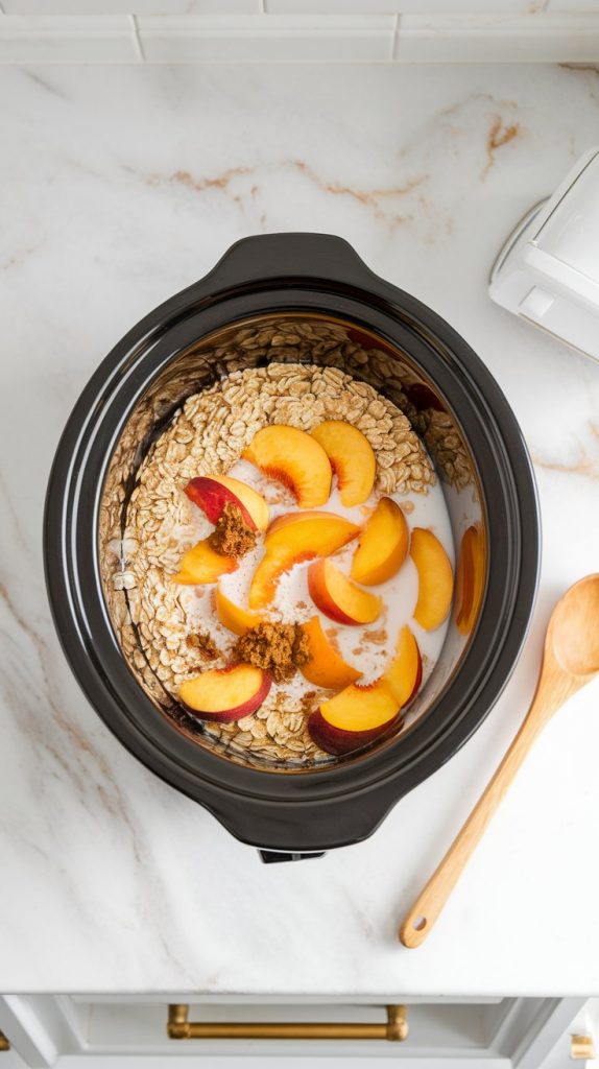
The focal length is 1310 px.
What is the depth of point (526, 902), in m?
0.877
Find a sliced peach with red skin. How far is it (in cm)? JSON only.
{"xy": [369, 704], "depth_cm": 84.3}
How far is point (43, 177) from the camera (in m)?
0.912
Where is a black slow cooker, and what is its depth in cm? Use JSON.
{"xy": [455, 452], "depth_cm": 83.7}
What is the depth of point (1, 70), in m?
0.922
